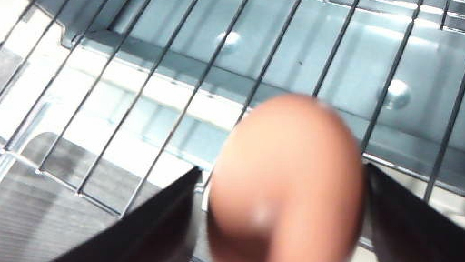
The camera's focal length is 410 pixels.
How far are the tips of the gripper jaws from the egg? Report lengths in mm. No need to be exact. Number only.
17

